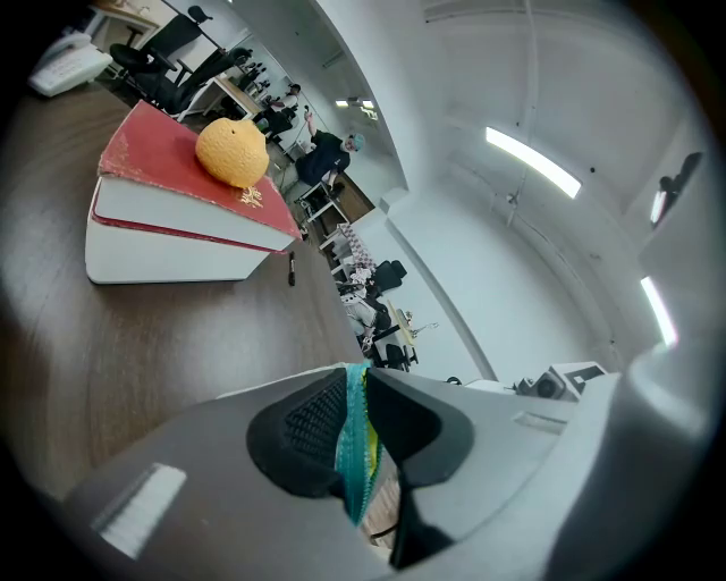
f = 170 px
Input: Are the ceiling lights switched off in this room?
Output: No, the ceiling lights are glowing.
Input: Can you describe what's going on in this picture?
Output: A tilted fisheye view shows a gripper holding a teal zippered item near a wooden table where a round yellow-orange object rests on thick books, with people and office chairs in the bright room behind.
Input: Which lies at the greater depth: pixel (246, 271) or the pouch at (357, 446)?
Output: Pixel (246, 271).
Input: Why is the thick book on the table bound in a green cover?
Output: The thick book's cover is actually red, not green.
